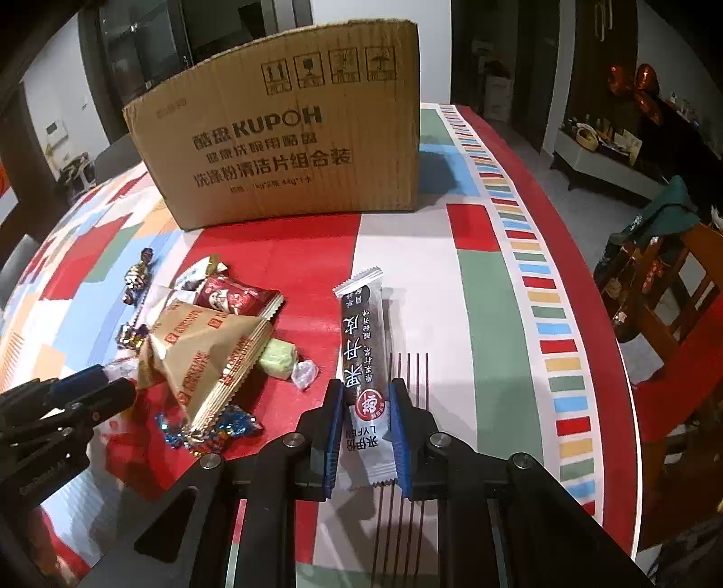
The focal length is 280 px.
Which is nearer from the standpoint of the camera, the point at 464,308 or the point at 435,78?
the point at 464,308

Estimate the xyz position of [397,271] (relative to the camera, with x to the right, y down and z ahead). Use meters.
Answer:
(0.021, -0.026, 0.178)

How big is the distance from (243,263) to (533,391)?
0.693 feet

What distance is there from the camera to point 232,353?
4.97 inches

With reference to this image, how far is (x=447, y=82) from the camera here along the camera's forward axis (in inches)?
35.77

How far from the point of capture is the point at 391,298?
0.166 meters

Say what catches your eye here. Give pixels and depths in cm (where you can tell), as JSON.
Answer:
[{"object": "red packet", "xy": [235, 296], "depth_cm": 15.3}, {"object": "green candy", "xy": [278, 358], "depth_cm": 13.7}, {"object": "wooden chair", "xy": [669, 290]}, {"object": "box", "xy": [289, 145], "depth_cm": 16.4}]

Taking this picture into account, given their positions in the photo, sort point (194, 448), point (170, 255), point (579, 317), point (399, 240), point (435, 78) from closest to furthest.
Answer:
point (194, 448) < point (579, 317) < point (399, 240) < point (170, 255) < point (435, 78)

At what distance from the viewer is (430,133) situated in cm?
33.0

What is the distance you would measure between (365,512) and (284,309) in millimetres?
123

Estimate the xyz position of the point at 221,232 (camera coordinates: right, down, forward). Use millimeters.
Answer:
(-133, -73, 225)

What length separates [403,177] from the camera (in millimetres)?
184

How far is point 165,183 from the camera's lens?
18.2cm

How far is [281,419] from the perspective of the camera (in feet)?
0.421

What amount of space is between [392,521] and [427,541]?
0.063 ft

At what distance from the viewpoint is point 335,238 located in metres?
0.202

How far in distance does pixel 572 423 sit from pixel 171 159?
0.331m

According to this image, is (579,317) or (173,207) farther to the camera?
(173,207)
